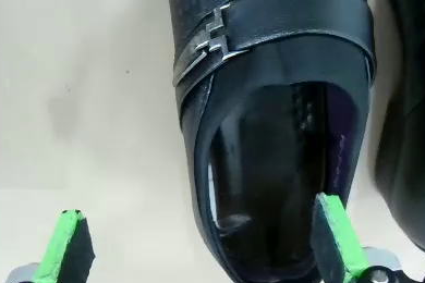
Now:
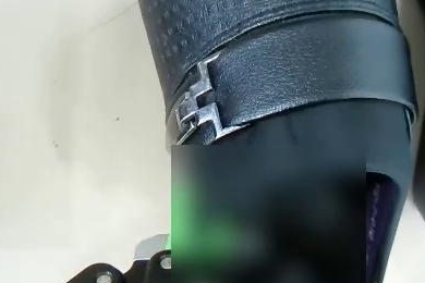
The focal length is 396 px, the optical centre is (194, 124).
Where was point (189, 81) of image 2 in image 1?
[203, 23]
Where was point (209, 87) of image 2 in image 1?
[221, 24]
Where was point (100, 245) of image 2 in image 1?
[92, 188]
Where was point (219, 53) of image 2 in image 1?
[231, 3]
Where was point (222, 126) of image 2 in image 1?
[228, 51]
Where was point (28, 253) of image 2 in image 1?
[21, 195]
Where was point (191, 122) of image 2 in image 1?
[203, 50]
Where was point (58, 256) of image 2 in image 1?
[49, 200]
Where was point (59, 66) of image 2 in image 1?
[85, 19]
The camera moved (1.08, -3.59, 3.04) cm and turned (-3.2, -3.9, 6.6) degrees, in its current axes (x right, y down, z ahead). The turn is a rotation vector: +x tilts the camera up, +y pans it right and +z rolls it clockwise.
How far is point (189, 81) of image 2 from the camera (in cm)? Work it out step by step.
Match in image 1: (203, 23)
Lens distortion: small
Without the rotation = (203, 23) rotated by (3.2, 3.9, -6.6) degrees = (217, -3)
Shift in y = -3 - 81 = -84 px
Pixels from centre = -3 - 124 = -127 px
Depth = (focal length * move down - pixels from centre * move ahead) / shift = (396 * (-3.59) - (-127) * 3.04) / (-84) = (-1421.64 - (-386.08)) / (-84) = -1035.56 / (-84) = 12.3 cm
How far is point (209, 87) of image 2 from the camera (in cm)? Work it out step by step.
Match in image 1: (221, 24)
Lens distortion: small
Without the rotation = (221, 24) rotated by (3.2, 3.9, -6.6) degrees = (236, -5)
Shift in y = -5 - 87 = -92 px
Pixels from centre = -5 - 124 = -129 px
Depth = (focal length * move down - pixels from centre * move ahead) / shift = (396 * (-3.59) - (-129) * 3.04) / (-92) = (-1421.64 - (-392.16)) / (-92) = -1029.48 / (-92) = 11.2 cm
